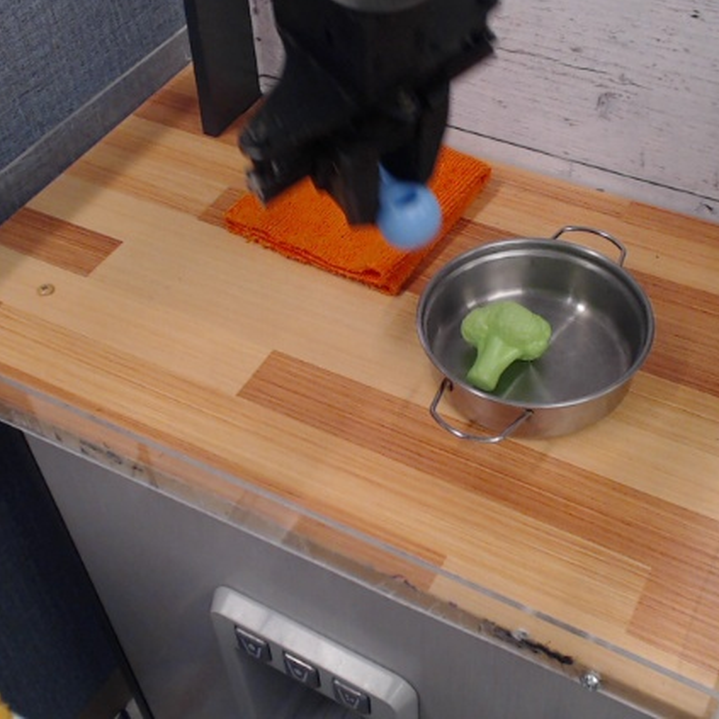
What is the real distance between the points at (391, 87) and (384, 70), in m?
0.009
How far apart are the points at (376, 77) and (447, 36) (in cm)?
3.4
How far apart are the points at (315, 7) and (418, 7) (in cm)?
3.1
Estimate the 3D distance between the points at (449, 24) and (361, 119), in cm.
4.2
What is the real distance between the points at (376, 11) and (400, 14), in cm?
1.9
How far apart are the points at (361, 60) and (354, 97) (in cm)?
1.8
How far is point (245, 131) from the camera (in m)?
0.311
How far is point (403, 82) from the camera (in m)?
0.321
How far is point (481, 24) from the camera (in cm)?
35.1
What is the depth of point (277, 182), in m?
0.327
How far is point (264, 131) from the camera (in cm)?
31.1
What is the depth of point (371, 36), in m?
0.295
